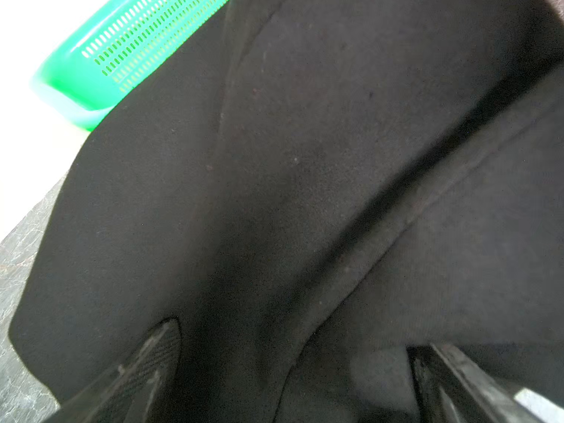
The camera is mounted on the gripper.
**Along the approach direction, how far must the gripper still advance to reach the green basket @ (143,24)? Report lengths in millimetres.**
344

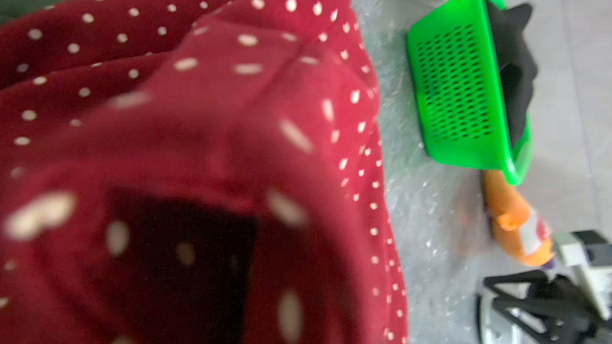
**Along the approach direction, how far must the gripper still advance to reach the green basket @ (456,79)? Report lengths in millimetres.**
280

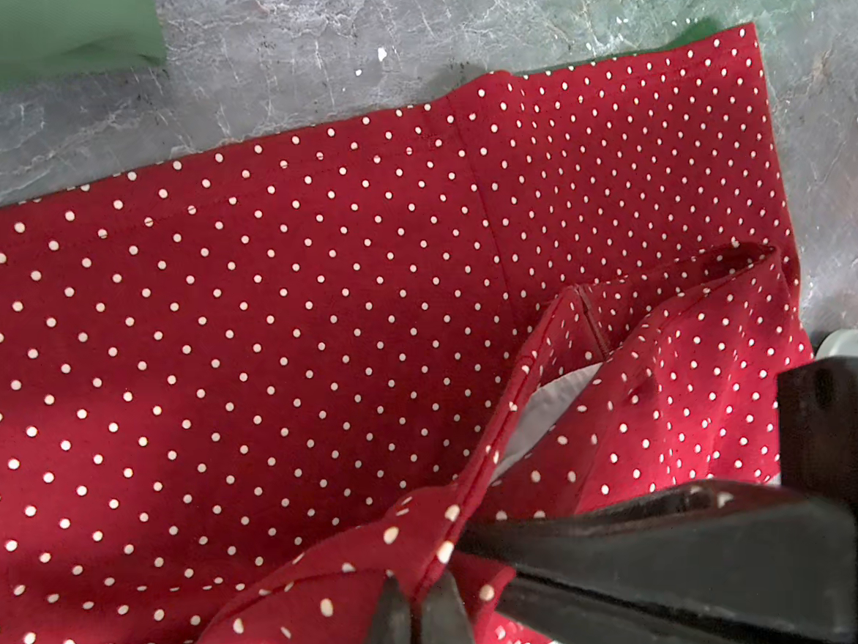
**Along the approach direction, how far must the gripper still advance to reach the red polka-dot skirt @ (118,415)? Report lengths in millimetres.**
94

